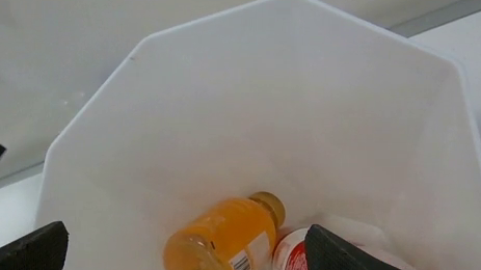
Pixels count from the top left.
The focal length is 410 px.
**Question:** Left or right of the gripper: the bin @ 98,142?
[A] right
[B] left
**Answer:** B

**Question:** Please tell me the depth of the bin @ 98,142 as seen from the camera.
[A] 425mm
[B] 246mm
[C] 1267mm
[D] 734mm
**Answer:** B

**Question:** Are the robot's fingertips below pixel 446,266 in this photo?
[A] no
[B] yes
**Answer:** A

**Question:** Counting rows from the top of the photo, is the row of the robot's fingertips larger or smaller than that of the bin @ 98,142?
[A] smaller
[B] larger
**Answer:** B

